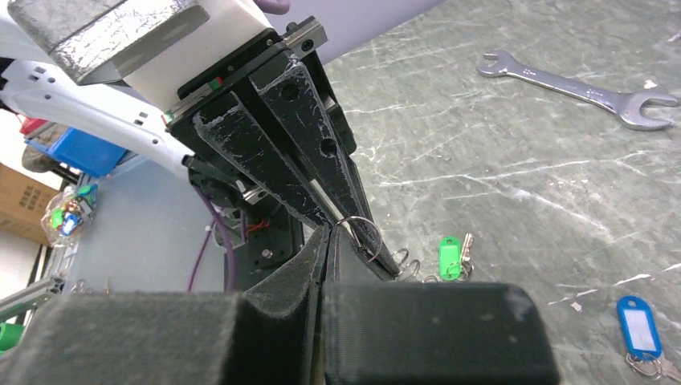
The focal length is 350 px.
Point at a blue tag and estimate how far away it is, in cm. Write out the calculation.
Pixel: (642, 338)
Edges: (623, 332), (653, 324)
Apparent size = sqrt((653 - 623)^2 + (332 - 324)^2) = 31 px
Real size ≈ 2.3 cm
Distance from the camera = focal length * real size / apparent size = 350 * 2.3 / 31 = 26.0 cm
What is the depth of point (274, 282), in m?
0.086
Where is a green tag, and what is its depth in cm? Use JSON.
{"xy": [450, 245], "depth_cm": 37.6}
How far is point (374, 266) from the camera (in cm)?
18.1
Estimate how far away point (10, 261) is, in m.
2.122
